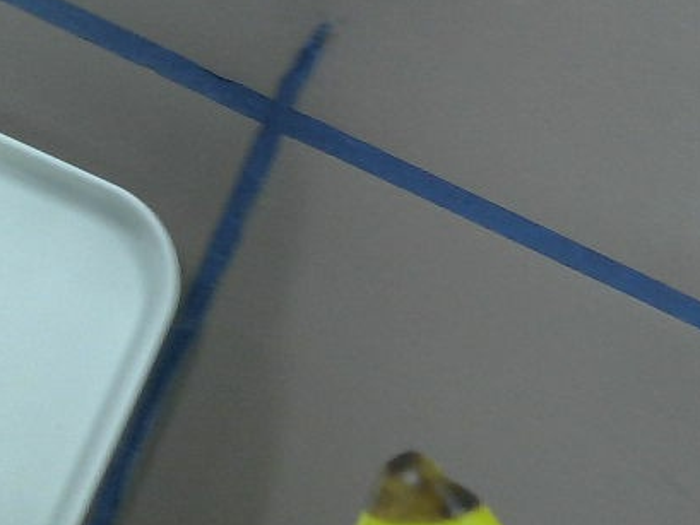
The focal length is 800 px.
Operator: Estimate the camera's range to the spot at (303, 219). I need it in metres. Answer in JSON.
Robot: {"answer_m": 0.290}
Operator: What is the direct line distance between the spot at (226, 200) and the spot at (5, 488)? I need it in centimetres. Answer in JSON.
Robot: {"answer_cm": 12.6}
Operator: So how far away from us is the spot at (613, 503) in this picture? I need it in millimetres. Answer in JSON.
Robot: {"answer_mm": 285}
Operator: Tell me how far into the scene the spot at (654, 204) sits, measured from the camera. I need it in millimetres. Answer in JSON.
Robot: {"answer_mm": 294}
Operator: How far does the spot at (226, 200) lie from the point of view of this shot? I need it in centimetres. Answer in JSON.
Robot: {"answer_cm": 28.8}
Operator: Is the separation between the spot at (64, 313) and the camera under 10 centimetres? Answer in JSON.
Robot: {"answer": false}
